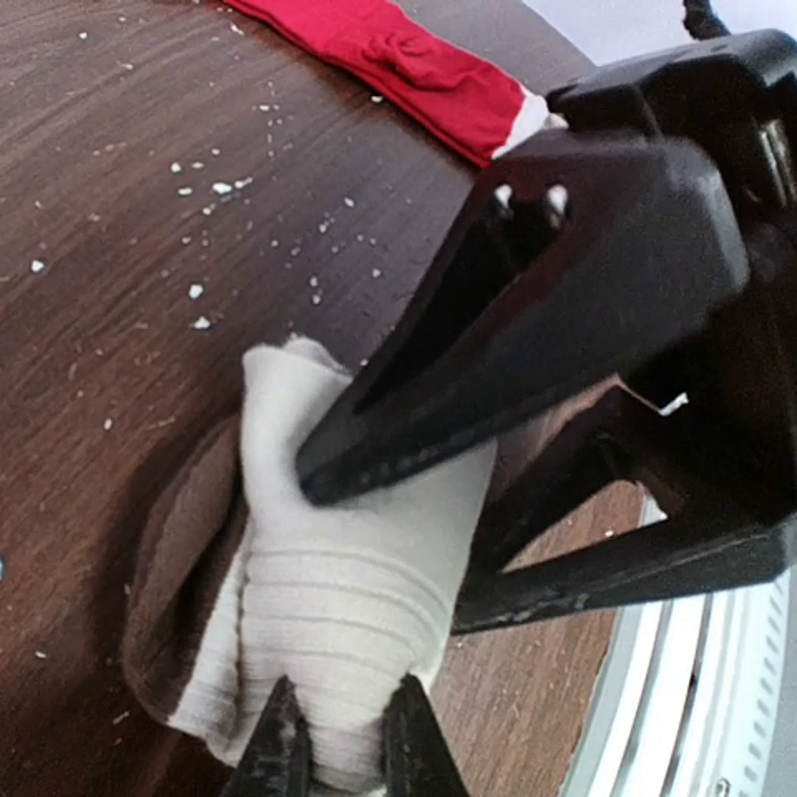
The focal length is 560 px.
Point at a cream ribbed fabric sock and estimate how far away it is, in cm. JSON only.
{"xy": [334, 601], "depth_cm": 8.6}
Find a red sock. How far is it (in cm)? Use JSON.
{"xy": [460, 95], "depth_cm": 23.4}
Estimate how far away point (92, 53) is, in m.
0.15
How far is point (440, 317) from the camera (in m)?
0.10
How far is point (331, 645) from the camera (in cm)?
8.3
